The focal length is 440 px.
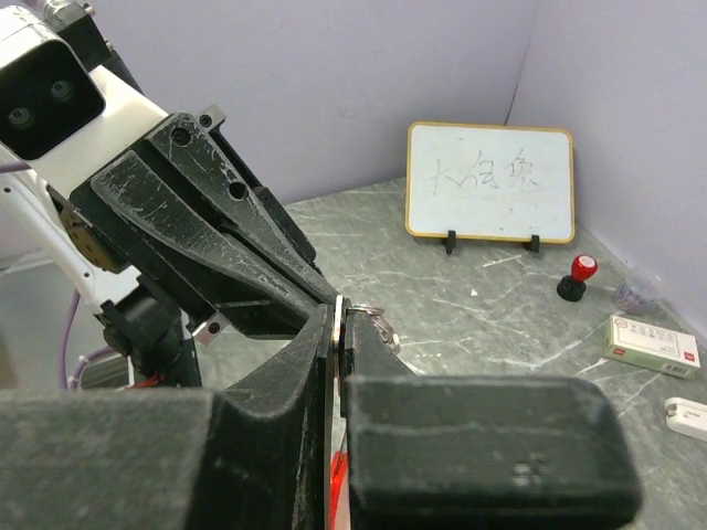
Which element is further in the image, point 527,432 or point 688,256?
point 688,256

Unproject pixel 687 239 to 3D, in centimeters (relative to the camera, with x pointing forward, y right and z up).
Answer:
(66.0, 50.1, 3.5)

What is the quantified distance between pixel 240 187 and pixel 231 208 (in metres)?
0.012

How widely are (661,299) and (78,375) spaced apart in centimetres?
88.1

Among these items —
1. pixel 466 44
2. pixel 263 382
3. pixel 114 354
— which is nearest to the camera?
pixel 263 382

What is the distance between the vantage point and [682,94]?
612 mm

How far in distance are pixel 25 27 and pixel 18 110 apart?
1.16 inches

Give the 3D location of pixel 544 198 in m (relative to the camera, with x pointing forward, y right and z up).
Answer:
(0.772, 0.325, 0.114)

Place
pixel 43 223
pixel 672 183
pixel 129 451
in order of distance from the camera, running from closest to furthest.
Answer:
pixel 129 451 < pixel 43 223 < pixel 672 183

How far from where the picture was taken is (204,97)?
2.189ft

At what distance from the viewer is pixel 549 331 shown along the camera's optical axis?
2.158 feet

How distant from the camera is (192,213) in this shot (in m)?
0.180

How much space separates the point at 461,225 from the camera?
76.2 cm

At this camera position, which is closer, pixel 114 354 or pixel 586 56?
pixel 114 354

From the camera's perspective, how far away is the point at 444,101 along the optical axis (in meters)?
0.858

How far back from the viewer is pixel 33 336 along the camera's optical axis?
625 mm

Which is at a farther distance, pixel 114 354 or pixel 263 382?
pixel 114 354

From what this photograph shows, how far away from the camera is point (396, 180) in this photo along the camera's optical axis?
913 millimetres

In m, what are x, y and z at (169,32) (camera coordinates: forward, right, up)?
(0.589, -0.263, 0.314)

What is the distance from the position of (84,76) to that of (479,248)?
68.5 cm

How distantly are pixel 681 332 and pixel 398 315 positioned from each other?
0.438 m

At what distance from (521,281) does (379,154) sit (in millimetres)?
376

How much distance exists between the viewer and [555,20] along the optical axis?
775mm
